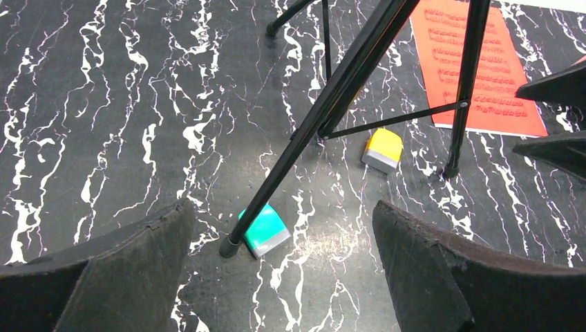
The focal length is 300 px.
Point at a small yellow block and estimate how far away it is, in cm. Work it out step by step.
Position in the image: (383, 150)
Opposite edges: (367, 142), (399, 157)
Size in pixels = √((399 − 367)² + (157 − 142)²) = 35 px
Physical size ≈ 4.6 cm
Distance = focal length × physical size / size in pixels = 300 × 4.6 / 35 = 39.4 cm
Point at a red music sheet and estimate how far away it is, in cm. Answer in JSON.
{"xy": [503, 114], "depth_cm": 48.6}
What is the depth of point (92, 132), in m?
0.347
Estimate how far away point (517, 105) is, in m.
0.500
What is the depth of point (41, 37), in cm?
38.1
